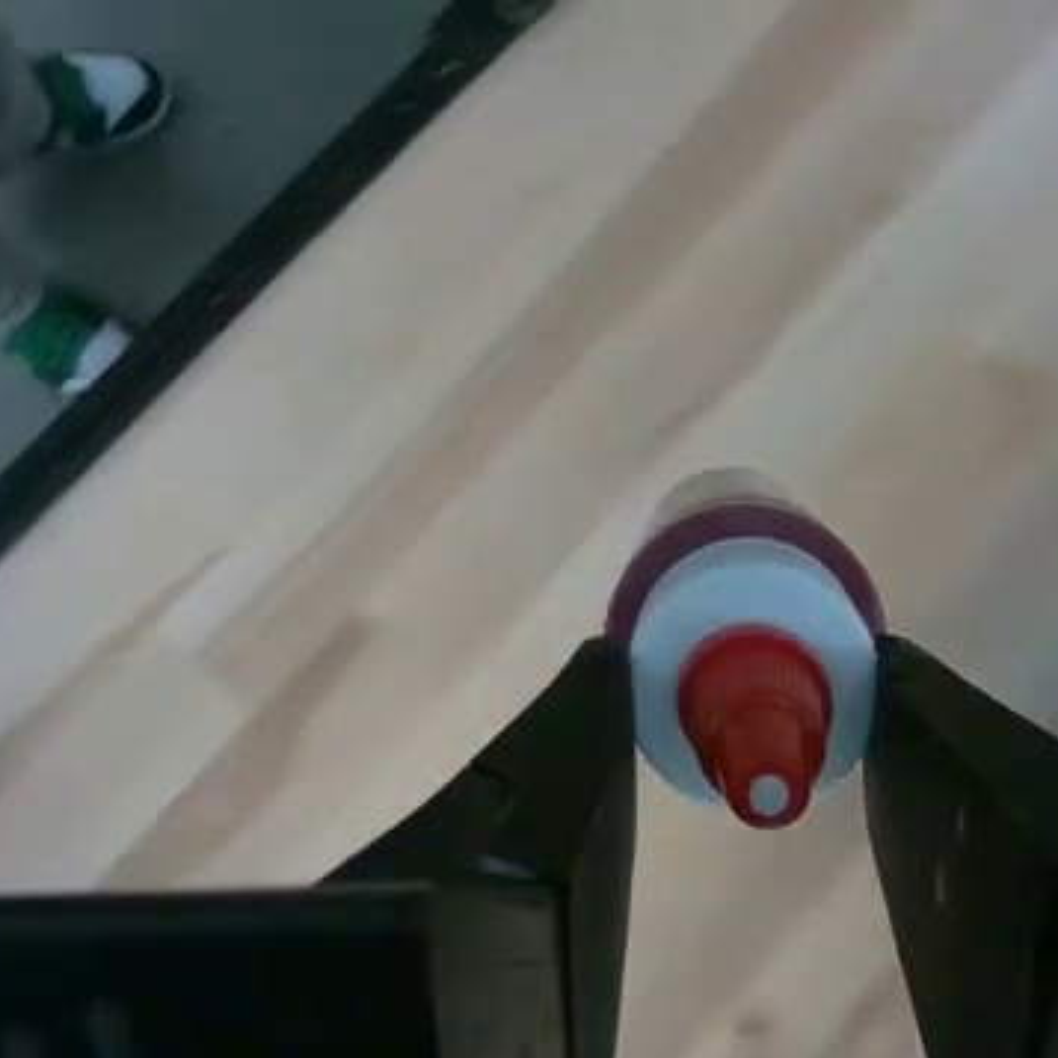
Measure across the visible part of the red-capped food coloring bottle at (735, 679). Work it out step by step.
True size ≈ 3.6 cm
Endpoints: (680, 789), (814, 522)
Apparent size = √((814 - 680)² + (789 - 522)²) = 299 px
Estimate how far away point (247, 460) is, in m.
0.32
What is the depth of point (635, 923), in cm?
31.0
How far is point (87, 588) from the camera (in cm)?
31.5
